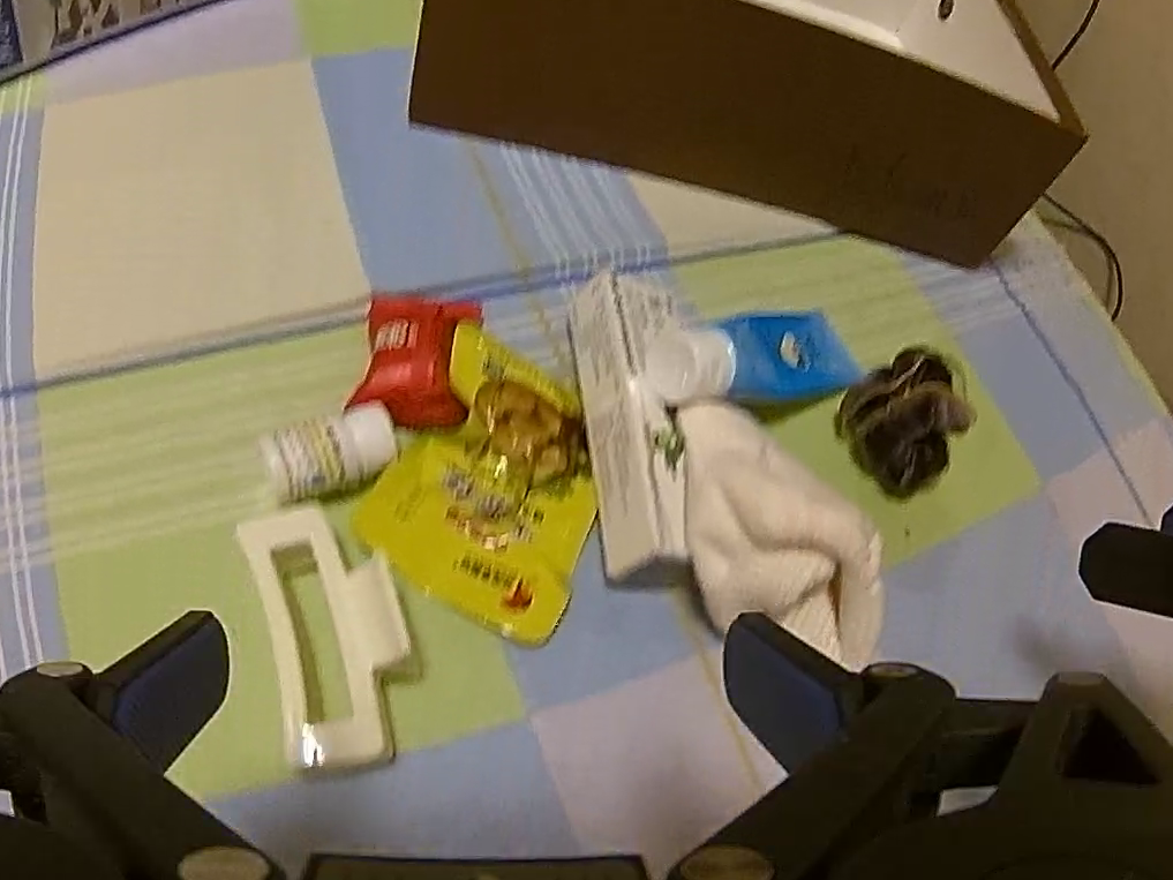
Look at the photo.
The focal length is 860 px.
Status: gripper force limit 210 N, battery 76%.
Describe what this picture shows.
A gripper's black jaws face a checked cloth scattered with small items, including a yellow pouch, a red packet, a white bottle, a hair clip, a white carton, a blue tube, a white cloth item and a dark scrunchie, with a brown box behind them.
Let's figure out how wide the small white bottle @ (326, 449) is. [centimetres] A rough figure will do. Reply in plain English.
From the image, the width of the small white bottle @ (326, 449) is estimated at 3cm.
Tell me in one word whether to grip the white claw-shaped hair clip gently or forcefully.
Gently
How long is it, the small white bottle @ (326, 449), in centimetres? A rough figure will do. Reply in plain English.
From one end to the other, the small white bottle @ (326, 449) is roughly 5cm.
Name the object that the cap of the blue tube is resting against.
The long white carton
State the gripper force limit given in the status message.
The gripper force limit is 210 N.
